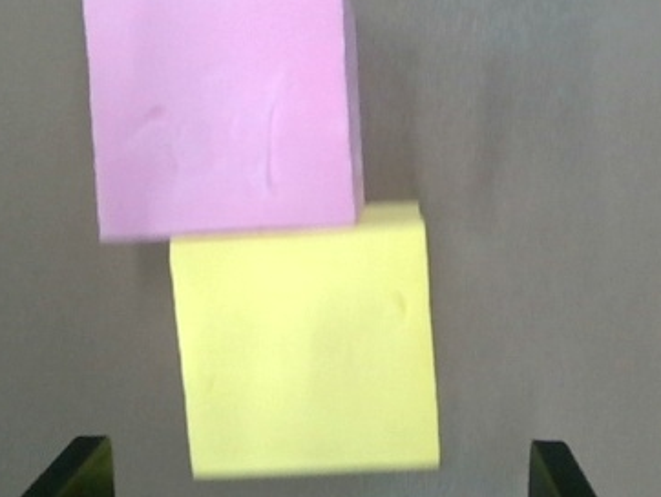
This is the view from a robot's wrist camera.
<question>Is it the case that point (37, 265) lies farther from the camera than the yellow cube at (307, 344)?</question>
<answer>yes</answer>
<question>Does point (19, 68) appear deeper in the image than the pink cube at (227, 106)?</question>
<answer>yes</answer>
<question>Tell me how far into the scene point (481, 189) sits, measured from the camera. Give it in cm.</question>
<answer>approx. 22.3 cm</answer>
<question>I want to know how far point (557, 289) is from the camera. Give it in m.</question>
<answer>approx. 0.225 m</answer>
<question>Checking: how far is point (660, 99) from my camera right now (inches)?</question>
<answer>approx. 8.4 in</answer>
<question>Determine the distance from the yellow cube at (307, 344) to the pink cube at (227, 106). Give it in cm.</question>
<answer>approx. 6.1 cm</answer>
